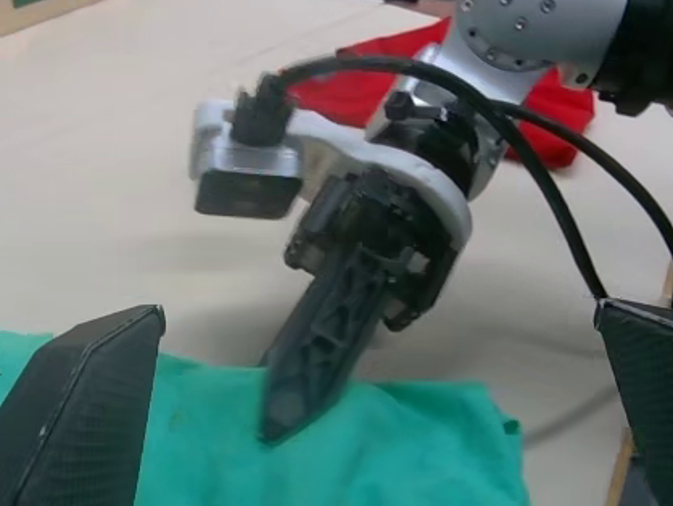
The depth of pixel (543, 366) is 291 millimetres.
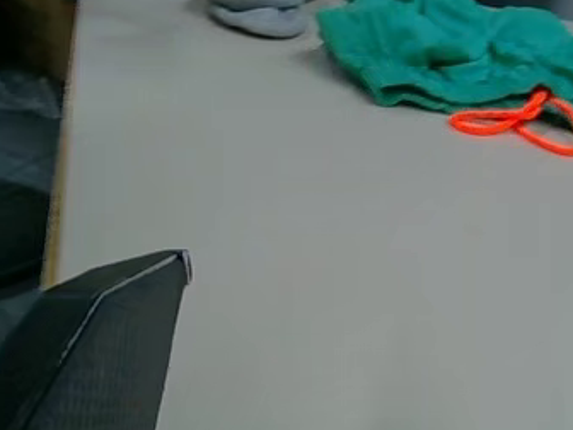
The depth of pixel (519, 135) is 433 millimetres.
